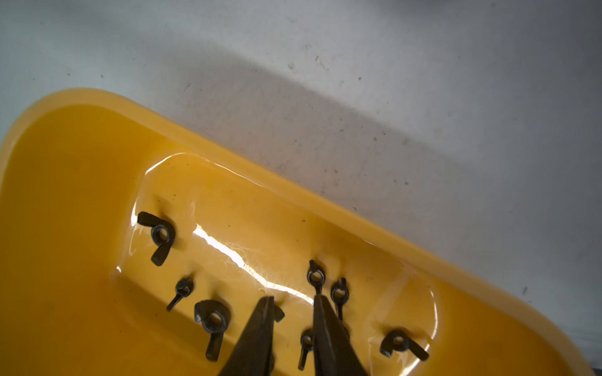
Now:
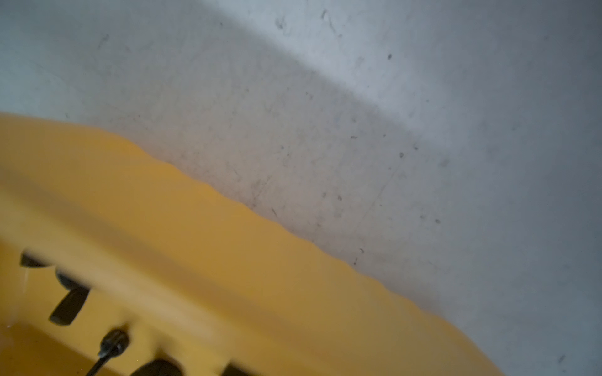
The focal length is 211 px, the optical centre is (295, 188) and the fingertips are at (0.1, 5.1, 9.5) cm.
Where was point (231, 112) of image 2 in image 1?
[263, 121]
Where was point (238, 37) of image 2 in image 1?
[266, 76]
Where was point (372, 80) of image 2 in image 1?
[350, 93]
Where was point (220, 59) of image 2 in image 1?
[256, 90]
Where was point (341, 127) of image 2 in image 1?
[333, 124]
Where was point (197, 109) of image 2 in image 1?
[241, 121]
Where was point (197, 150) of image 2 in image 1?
[241, 147]
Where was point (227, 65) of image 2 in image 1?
[260, 93]
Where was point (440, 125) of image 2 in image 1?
[397, 117]
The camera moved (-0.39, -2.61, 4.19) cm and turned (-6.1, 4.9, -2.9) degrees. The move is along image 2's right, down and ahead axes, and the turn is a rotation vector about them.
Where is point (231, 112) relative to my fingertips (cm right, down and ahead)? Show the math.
Match in image 1: (263, 121)
Lens distortion: small, but non-square pixels can throw off triangulation
Depth ~ 8.3 cm
Right of the camera ~ -2.5 cm
Down from the camera ~ -2.8 cm
From the fingertips = (right, down, depth) - fingertips = (-2.5, -2.8, 8.3) - (0.1, 5.1, 9.5) = (-2.6, -7.9, -1.2) cm
Between the fingers? no
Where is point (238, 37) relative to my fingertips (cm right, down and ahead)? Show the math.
Match in image 1: (266, 76)
Lens distortion: small, but non-square pixels can throw off triangulation
Depth ~ 7.8 cm
Right of the camera ~ -2.1 cm
Down from the camera ~ -5.2 cm
From the fingertips = (right, down, depth) - fingertips = (-2.1, -5.2, 7.8) - (0.1, 5.1, 9.5) = (-2.2, -10.3, -1.7) cm
Between the fingers? no
